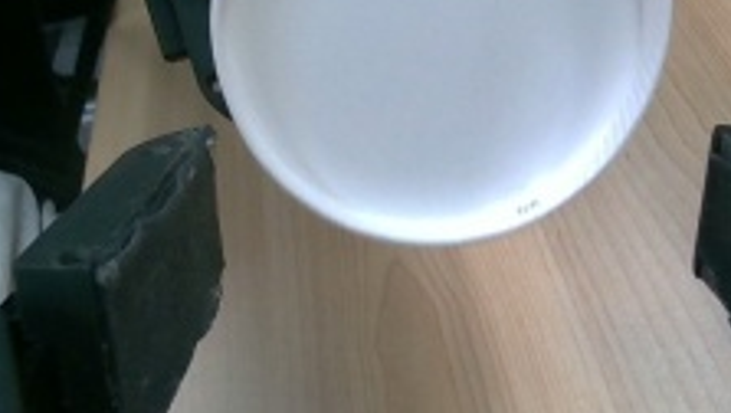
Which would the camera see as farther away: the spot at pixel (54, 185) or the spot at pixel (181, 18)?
the spot at pixel (54, 185)

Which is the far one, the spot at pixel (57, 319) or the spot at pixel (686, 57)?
the spot at pixel (686, 57)

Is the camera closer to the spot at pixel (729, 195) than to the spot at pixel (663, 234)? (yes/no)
yes

